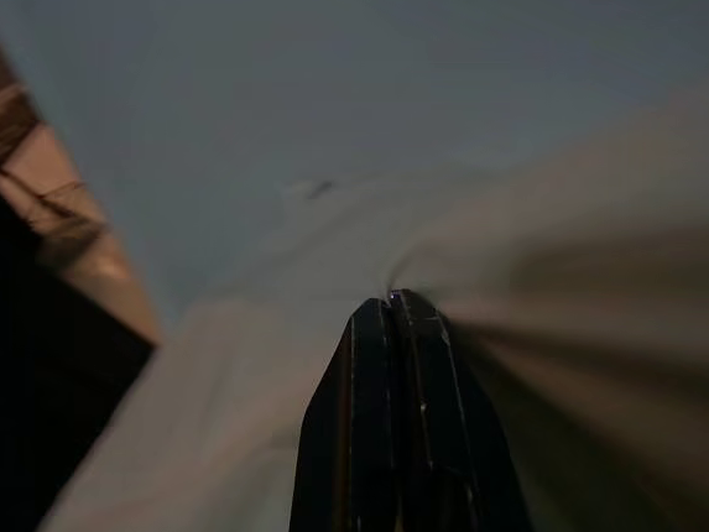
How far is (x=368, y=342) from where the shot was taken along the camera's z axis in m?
0.084

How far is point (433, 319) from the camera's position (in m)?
0.088

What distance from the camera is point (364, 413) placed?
0.074 m

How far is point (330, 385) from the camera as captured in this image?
0.079 metres

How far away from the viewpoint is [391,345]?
3.34 inches

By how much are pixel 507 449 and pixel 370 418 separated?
0.064ft

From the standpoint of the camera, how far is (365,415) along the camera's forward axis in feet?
0.241

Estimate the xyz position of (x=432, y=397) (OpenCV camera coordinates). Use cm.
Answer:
(1.1, 1.9, 7.4)

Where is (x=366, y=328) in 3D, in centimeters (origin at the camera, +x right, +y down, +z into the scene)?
(0.2, 1.1, 8.7)

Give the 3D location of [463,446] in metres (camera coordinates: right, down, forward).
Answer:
(0.015, 0.024, 0.069)

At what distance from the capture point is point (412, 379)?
0.078 m

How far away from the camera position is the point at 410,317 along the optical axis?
89 mm

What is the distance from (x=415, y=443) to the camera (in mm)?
71
